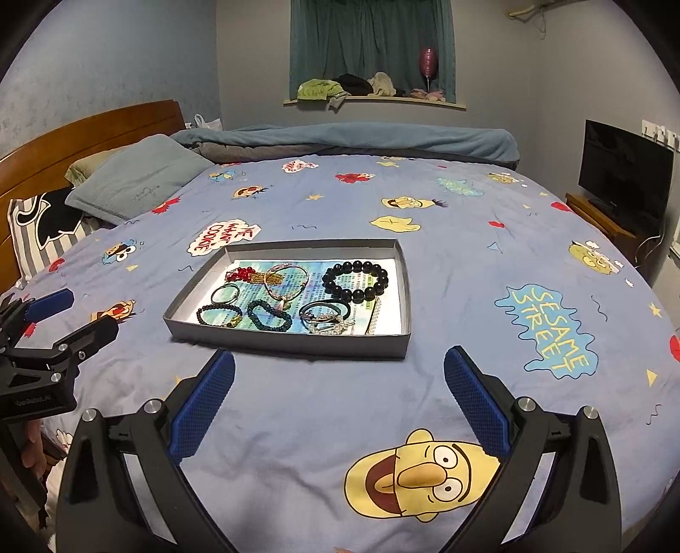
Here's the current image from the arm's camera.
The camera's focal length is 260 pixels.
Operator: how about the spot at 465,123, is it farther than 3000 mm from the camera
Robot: No
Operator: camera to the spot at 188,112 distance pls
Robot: 1529 mm
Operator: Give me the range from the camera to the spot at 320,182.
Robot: 788 mm
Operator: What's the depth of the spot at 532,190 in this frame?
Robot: 696 mm
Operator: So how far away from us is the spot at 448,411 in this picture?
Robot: 186 mm
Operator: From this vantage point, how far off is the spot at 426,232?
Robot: 467 mm
